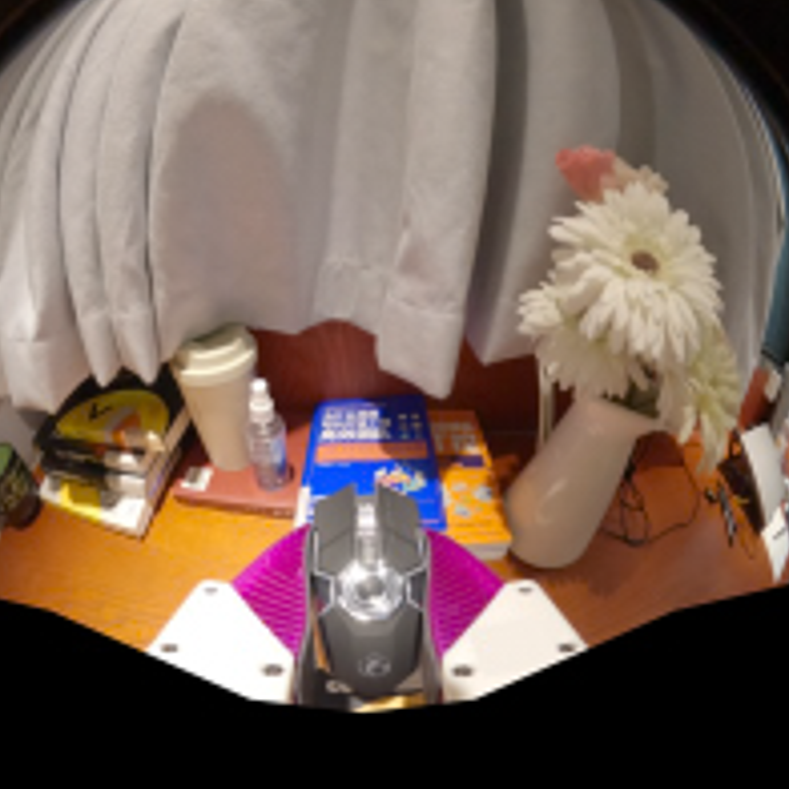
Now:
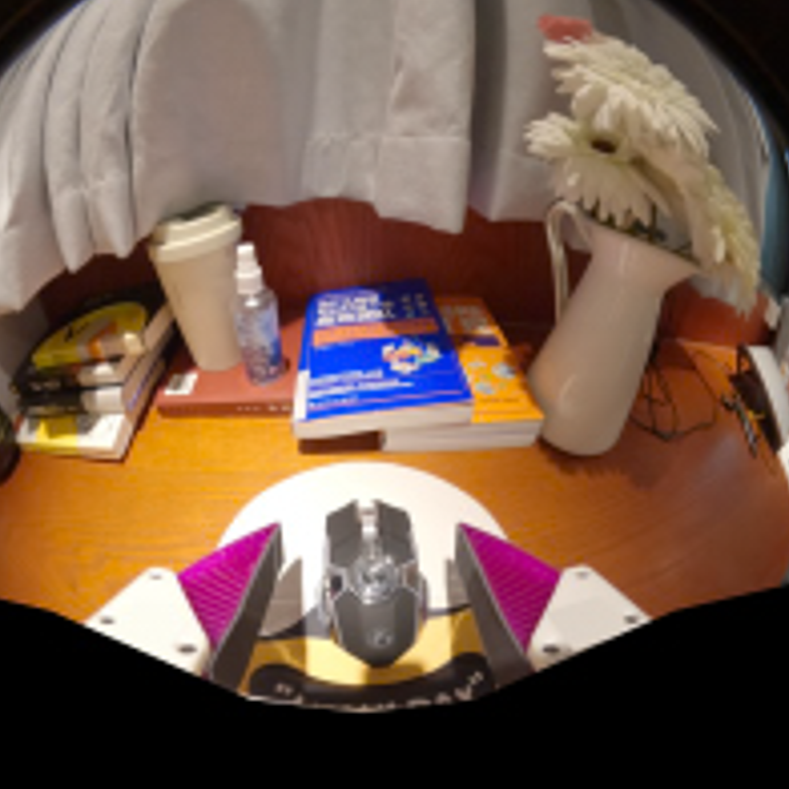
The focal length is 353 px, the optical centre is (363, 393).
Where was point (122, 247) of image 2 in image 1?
[148, 373]
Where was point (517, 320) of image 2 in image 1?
[507, 428]
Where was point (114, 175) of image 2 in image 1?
[138, 308]
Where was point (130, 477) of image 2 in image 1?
[150, 555]
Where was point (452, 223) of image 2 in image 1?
[441, 390]
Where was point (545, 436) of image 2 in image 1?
[513, 551]
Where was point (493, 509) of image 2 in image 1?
hidden
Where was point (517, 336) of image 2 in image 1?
[504, 447]
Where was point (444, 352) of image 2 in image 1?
[429, 480]
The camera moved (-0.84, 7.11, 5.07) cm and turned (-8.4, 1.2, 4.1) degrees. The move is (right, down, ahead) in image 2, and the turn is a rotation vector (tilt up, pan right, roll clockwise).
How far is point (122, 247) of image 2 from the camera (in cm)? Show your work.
Same point in image 1: (148, 373)
Lens distortion: too large to triangulate
Estimated depth ≈ 20.6 cm
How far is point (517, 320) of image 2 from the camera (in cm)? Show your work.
Same point in image 1: (507, 428)
Lens distortion: too large to triangulate
Estimated depth ≈ 47.5 cm
